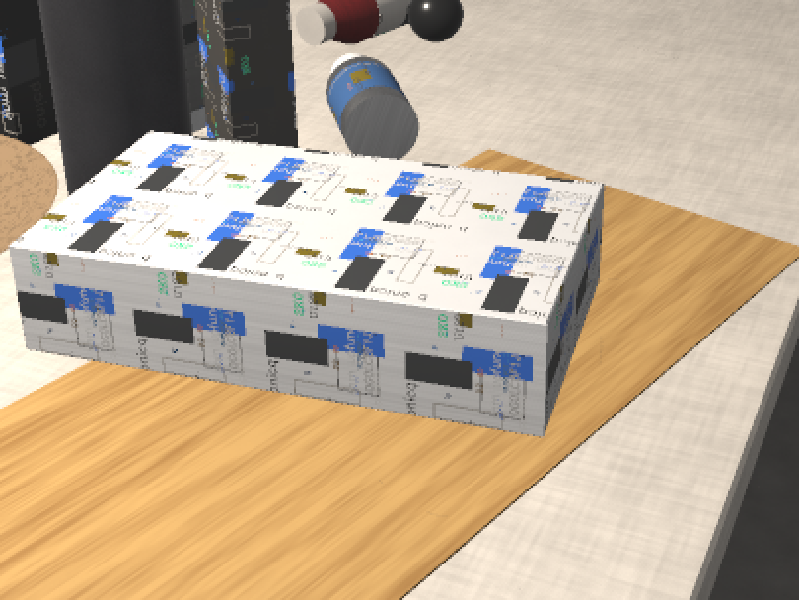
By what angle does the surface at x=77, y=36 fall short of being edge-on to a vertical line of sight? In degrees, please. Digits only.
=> 0
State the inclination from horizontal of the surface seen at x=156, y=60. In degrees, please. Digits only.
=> 90
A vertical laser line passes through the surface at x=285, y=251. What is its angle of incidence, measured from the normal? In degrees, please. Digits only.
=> 0
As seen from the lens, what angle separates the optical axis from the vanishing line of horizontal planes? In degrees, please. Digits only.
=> 31
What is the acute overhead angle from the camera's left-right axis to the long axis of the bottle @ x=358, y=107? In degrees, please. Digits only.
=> 78
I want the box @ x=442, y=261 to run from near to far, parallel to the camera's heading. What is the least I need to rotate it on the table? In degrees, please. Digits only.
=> 72
